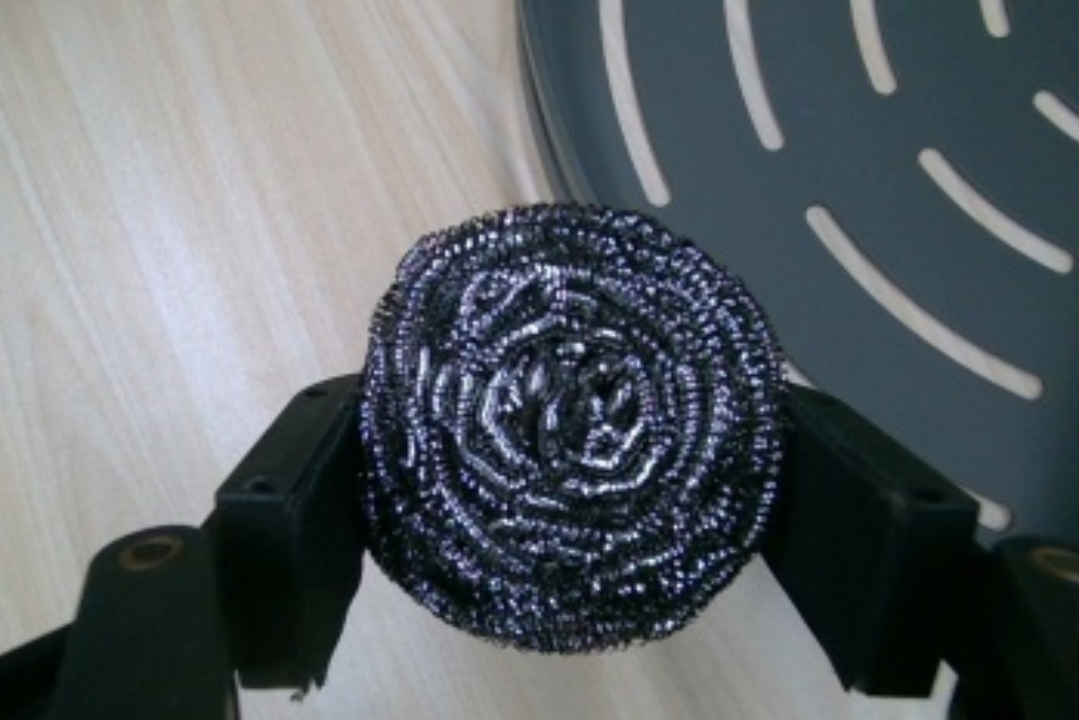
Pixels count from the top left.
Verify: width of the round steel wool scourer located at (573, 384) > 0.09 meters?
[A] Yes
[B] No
[B] No
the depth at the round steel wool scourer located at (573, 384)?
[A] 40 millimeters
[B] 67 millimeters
[B] 67 millimeters
